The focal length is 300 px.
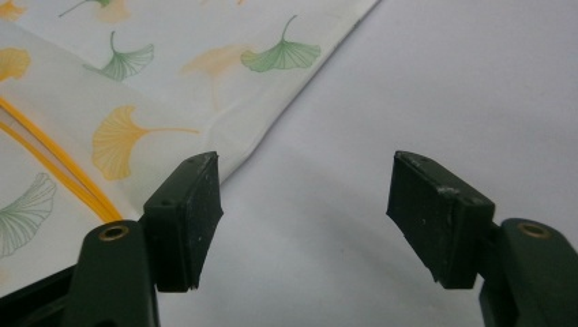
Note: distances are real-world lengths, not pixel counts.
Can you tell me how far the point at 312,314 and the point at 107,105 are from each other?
19.1 centimetres

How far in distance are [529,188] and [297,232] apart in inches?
4.26

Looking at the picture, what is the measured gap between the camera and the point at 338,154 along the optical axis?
160 mm

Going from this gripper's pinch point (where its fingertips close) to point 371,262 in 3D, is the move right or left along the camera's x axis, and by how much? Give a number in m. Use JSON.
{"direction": "right", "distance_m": 0.028}

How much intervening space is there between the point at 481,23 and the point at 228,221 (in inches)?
7.71

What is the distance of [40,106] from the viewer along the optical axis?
21.6cm

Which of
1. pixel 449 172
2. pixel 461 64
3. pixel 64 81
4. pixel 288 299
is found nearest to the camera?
pixel 449 172

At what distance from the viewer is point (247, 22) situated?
22.5cm

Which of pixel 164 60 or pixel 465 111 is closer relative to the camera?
pixel 465 111

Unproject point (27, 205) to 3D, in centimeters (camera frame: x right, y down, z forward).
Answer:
(-15.7, 2.5, 17.7)

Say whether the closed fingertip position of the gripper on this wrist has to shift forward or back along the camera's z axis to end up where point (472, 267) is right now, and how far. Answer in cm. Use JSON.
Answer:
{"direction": "back", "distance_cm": 4.2}

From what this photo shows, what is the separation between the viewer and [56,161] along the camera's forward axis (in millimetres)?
187

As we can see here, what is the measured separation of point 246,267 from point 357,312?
0.175ft

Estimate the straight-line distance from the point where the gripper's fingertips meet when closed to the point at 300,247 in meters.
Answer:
0.044

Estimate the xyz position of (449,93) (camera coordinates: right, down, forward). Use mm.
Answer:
(90, -39, 165)

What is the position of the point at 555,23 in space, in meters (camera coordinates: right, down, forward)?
(0.158, -0.082, 0.175)

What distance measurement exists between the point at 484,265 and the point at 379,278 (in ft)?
0.218

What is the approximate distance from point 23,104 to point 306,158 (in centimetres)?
21.7

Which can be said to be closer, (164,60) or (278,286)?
(278,286)

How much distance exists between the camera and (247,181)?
0.162m

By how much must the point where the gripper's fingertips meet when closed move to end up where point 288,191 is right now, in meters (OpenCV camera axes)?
(-0.009, 0.008, 0.043)

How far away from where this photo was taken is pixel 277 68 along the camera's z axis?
19.6cm

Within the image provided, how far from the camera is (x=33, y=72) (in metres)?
0.240

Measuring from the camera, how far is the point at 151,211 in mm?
67

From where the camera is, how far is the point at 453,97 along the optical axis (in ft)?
0.537

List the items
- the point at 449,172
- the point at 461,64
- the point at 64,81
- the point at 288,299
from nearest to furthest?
the point at 449,172 < the point at 288,299 < the point at 461,64 < the point at 64,81

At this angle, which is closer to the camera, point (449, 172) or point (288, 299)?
point (449, 172)
